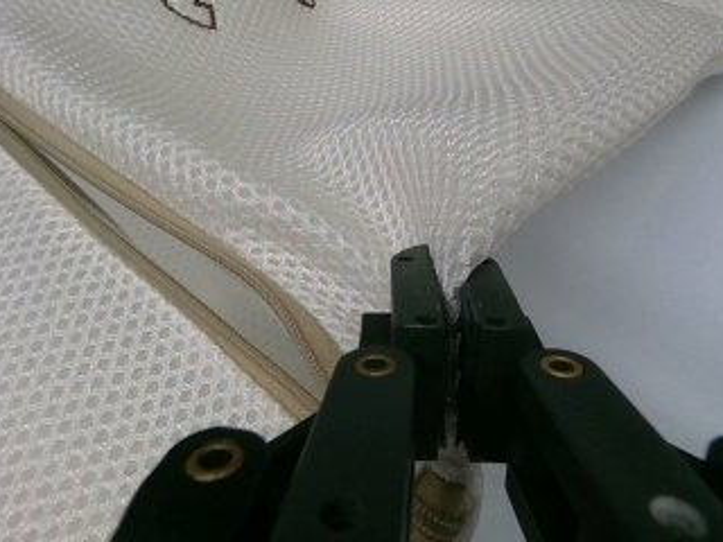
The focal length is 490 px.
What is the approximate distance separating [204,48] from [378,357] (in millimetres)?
191

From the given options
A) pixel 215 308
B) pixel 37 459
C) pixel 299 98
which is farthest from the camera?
pixel 299 98

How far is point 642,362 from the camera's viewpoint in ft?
0.522

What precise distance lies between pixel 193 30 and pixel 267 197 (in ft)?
0.438

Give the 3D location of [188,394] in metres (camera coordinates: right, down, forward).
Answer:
(-0.040, 0.029, 0.117)

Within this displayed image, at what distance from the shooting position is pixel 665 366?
0.157 meters

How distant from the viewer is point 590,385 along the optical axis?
2.53 inches

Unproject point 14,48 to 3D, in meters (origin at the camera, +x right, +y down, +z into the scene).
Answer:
(-0.123, -0.079, 0.183)

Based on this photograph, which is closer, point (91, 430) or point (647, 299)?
point (91, 430)

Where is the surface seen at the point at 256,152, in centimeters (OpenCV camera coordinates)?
(-3.5, -3.9, 16.6)

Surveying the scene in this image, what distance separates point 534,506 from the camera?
6.6cm

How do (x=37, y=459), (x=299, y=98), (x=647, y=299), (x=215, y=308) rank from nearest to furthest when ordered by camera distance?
(x=37, y=459) < (x=215, y=308) < (x=647, y=299) < (x=299, y=98)

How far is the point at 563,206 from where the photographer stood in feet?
0.624

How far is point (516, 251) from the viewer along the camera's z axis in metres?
0.185

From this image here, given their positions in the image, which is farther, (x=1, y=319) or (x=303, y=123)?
(x=303, y=123)

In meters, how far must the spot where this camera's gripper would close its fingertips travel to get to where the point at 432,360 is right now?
0.034

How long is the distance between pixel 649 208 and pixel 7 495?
21.3cm

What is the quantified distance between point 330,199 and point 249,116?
76mm

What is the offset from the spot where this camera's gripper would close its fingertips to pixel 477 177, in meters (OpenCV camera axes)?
(0.011, -0.029, 0.006)

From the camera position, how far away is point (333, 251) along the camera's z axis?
118 millimetres

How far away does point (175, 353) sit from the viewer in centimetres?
12.6

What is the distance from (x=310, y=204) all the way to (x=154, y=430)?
65 mm

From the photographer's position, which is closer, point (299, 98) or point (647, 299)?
point (647, 299)

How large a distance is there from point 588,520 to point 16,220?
182mm

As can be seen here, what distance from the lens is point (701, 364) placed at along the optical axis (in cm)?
15.5

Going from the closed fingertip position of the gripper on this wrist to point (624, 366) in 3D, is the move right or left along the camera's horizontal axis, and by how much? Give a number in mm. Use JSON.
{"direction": "right", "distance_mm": 72}

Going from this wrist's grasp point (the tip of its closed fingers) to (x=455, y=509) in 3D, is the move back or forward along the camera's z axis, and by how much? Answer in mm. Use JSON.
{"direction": "back", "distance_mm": 23}
